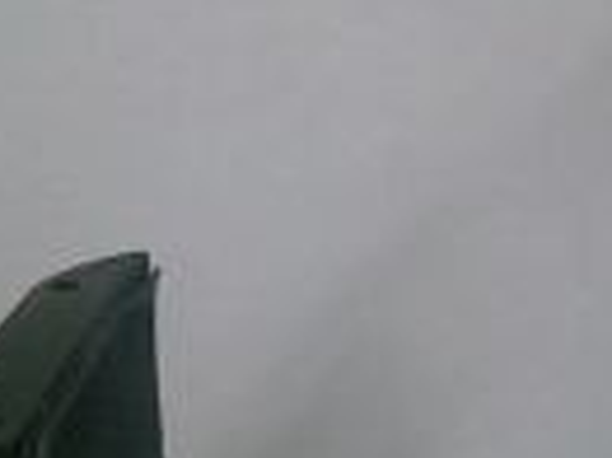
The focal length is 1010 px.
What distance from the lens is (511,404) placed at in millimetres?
157

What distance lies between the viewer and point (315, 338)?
0.159m

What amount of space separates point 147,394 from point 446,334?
0.229ft

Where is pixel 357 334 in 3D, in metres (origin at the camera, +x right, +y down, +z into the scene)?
(0.008, 0.017, 0.160)

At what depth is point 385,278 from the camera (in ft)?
0.543

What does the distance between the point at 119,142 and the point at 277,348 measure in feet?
0.147

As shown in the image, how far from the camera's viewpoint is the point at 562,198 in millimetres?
176

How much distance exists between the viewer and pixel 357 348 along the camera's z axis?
0.159m

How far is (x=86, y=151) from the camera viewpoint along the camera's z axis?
0.561 feet

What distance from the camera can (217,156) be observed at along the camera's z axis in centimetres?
17.3

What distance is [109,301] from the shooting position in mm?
94

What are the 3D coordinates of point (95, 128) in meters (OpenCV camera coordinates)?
(-0.035, -0.016, 0.173)

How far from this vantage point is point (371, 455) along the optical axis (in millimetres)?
151

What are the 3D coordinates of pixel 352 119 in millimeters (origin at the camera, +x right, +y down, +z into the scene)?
(8, -19, 180)
